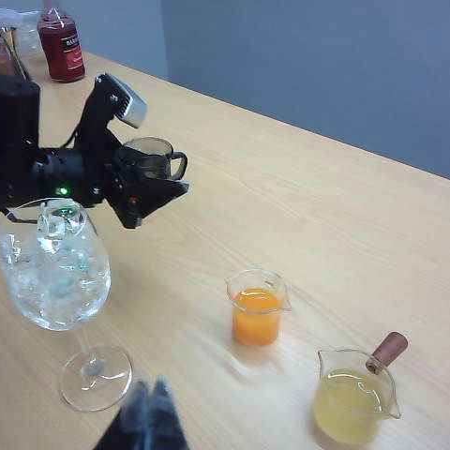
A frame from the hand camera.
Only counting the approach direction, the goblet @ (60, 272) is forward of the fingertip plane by 18.0 centimetres.
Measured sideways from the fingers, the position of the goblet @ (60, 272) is 9.0 centimetres left.
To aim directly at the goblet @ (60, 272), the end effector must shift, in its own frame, down.
